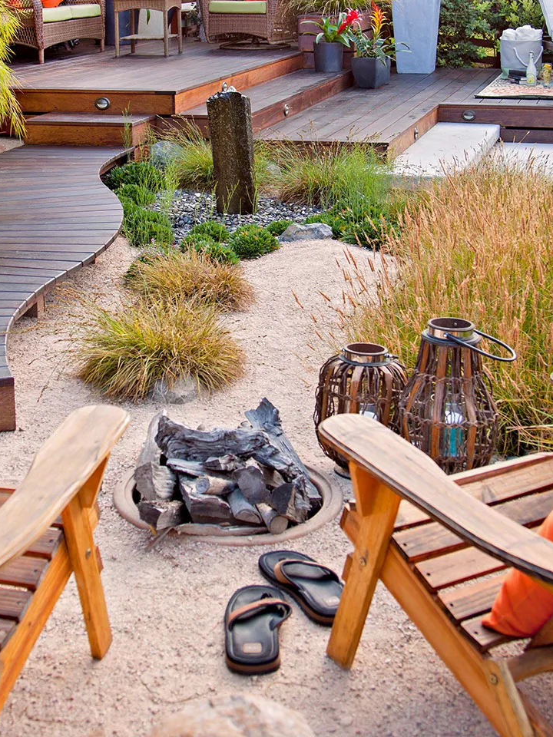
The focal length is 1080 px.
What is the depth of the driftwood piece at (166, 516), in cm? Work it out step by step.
Edges: (139, 515), (188, 515)
Real size ≈ 12.6 cm
Apparent size = 188 − 139 = 49 px
Distance = focal length × real size ÷ apparent size = 1080 × 12.6 ÷ 49 = 277.7 cm
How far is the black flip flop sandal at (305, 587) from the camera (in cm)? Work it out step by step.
Edges: (261, 555), (333, 620)
Real size ≈ 22.8 cm
Apparent size = √((333 − 261)² + (620 − 555)²) = 97 px
Distance = focal length × real size ÷ apparent size = 1080 × 22.8 ÷ 97 = 253.9 cm
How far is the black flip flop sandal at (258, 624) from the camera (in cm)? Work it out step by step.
Edges: (258, 584), (258, 674)
Real size ≈ 19.2 cm
Apparent size = 674 − 584 = 90 px
Distance = focal length × real size ÷ apparent size = 1080 × 19.2 ÷ 90 = 230.4 cm
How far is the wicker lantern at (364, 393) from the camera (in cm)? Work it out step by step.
Edges: (373, 343), (340, 474)
Real size ≈ 38.9 cm
Apparent size = √((373 − 340)² + (474 − 343)²) = 135 px
Distance = focal length × real size ÷ apparent size = 1080 × 38.9 ÷ 135 = 311.2 cm
